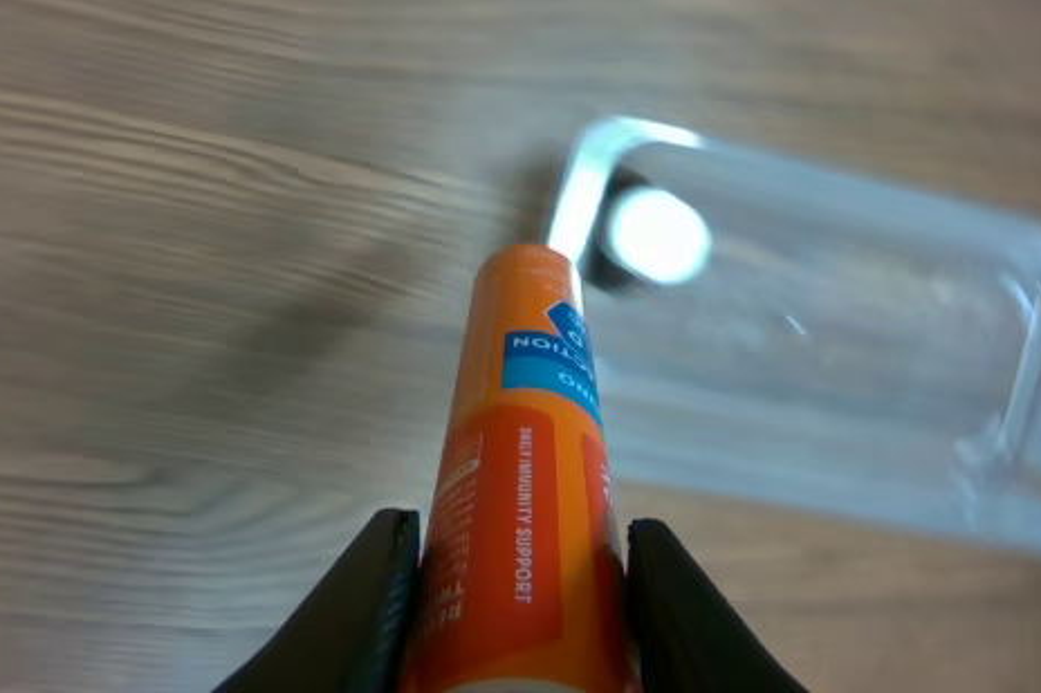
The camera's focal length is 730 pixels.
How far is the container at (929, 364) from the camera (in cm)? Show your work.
Real span ≈ 18.3 cm
Opposite edges: (850, 516), (924, 194)
Span in pixels = √((924 − 850)² + (516 − 194)²) = 330 px
Depth = focal length × real span / span in pixels = 730 × 18.3 / 330 = 40.5 cm
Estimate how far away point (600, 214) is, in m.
0.280
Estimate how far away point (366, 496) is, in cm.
36.3
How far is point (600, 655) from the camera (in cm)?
7.3
